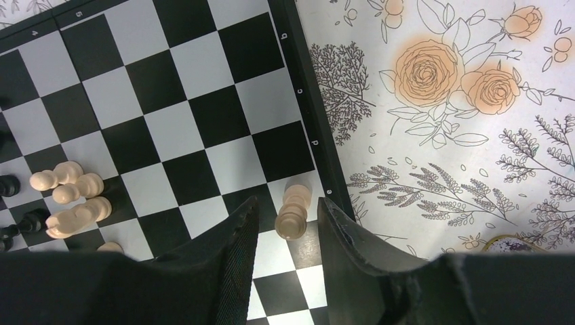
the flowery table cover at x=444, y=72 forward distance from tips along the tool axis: 2.9 inches
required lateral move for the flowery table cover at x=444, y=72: Right
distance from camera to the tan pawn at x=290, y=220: 5.6 inches
